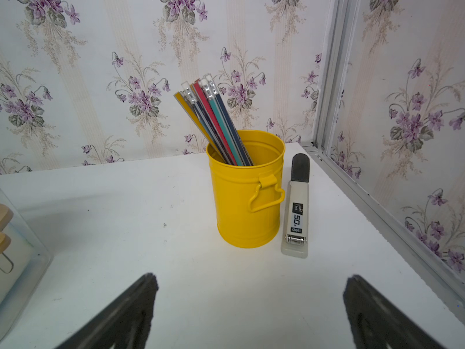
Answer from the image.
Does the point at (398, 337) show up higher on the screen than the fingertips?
No
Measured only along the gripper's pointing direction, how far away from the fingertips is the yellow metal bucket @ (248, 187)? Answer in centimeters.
Approx. 12.0 cm
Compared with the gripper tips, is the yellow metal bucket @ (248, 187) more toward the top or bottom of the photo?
Top
